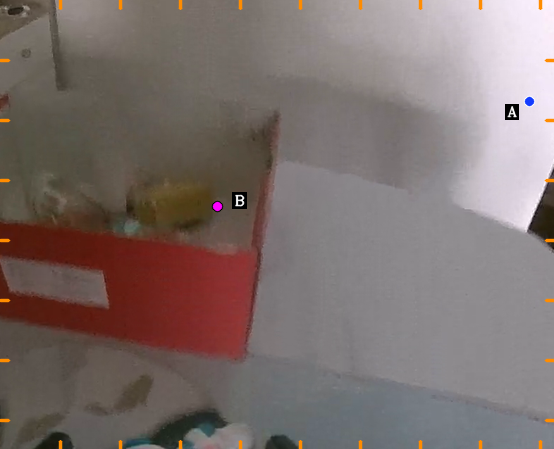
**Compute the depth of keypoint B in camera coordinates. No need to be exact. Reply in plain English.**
Keypoint B is at a depth of 507 millimetres.

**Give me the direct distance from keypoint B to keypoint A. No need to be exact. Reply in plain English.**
Measured point to point, keypoint B and keypoint A are 938 millimetres apart.

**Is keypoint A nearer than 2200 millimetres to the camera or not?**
Yes.

